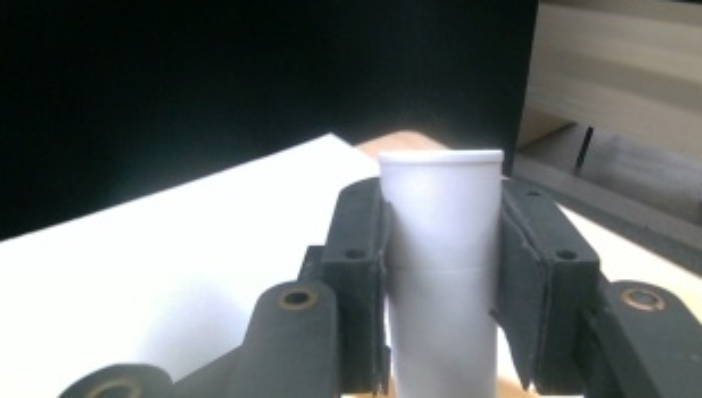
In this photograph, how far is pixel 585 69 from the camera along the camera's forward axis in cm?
138.2

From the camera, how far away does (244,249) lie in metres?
0.38

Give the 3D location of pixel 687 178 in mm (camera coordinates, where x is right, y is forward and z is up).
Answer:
(1156, 1594, 70)

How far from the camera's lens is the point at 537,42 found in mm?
1485

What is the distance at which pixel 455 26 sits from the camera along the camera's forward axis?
1195mm

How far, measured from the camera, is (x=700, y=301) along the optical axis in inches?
12.12

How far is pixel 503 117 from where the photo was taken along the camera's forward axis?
1.24 metres

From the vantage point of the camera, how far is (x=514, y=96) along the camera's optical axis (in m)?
1.20

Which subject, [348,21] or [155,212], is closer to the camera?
[155,212]

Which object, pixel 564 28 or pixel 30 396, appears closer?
pixel 30 396

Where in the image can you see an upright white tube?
[441, 294]

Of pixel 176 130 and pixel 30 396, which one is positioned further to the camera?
pixel 176 130

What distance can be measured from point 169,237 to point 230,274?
7.8 centimetres

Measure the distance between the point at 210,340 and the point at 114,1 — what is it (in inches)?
27.40

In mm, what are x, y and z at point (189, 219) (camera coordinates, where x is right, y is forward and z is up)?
(-132, 421, -17)

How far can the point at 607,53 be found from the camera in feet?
4.27

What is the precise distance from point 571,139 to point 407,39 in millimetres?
1070

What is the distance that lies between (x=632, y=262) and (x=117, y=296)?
364 mm
